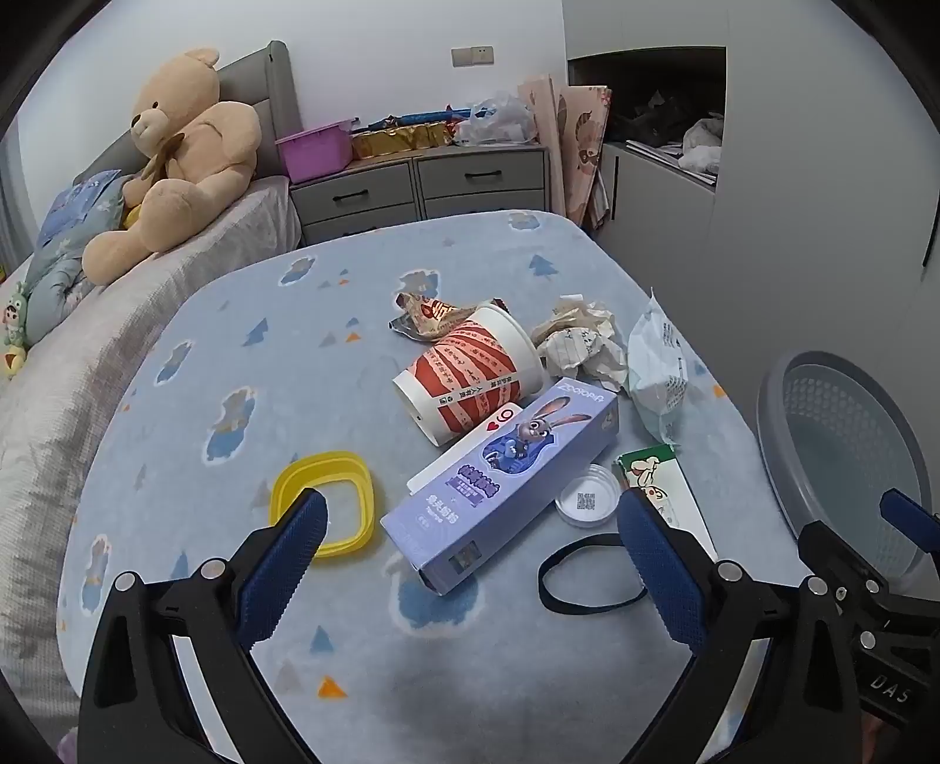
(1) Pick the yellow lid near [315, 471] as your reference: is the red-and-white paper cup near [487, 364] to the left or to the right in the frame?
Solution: right
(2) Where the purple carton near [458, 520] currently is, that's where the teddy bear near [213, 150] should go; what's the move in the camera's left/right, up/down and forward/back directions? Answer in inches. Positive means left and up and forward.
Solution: (-32.7, -34.2, -21.9)
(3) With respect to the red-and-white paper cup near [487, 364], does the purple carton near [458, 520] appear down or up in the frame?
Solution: down
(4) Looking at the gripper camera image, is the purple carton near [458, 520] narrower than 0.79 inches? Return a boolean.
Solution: false
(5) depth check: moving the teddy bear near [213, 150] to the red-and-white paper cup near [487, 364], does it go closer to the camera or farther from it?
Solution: closer
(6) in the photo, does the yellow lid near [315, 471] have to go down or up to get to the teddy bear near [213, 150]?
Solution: up
